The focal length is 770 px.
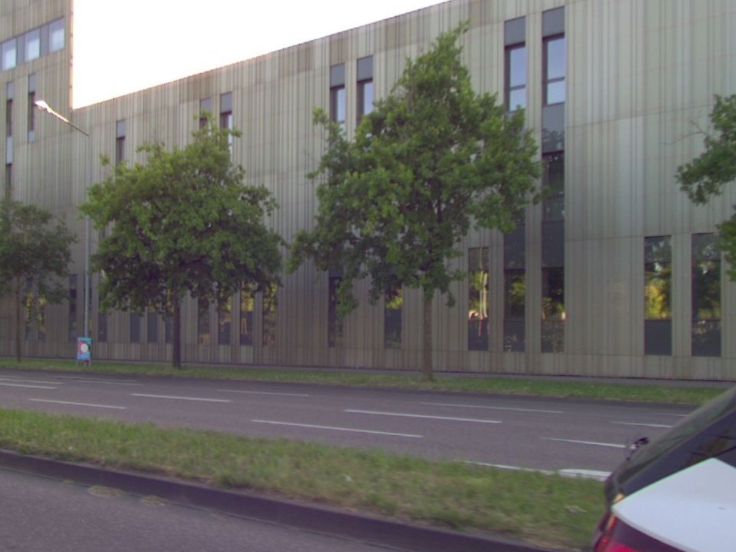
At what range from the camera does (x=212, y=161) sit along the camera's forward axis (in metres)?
26.8

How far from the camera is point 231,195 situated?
2683 centimetres

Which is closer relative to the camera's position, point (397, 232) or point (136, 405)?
point (136, 405)

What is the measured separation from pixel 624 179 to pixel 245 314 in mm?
16353

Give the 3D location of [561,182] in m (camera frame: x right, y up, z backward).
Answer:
(6.96, 3.31, -30.31)

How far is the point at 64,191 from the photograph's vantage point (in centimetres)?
4142

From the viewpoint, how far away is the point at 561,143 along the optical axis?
27.6 metres

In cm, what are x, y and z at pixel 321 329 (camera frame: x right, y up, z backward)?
(-196, -217, -3208)

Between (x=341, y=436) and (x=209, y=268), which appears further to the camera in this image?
(x=209, y=268)

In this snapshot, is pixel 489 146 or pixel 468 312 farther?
pixel 468 312

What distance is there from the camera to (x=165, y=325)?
31394 mm

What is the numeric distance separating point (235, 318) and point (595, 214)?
1577cm

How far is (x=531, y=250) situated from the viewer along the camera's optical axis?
27900 mm

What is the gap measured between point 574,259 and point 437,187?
7.61 m

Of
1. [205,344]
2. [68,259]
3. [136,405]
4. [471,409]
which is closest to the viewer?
[136,405]

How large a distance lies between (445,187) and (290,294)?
13.6 meters

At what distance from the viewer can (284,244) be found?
28.0 meters

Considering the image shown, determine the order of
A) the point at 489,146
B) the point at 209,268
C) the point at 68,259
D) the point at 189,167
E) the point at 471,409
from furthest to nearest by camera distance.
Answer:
the point at 68,259 > the point at 209,268 > the point at 189,167 > the point at 489,146 > the point at 471,409

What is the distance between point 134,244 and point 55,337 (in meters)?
18.8

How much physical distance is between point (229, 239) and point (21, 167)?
25644 mm

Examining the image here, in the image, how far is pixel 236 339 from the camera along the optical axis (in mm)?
34477

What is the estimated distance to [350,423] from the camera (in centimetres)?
1242

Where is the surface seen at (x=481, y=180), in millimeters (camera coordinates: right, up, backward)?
(2785, 2360, -20515)
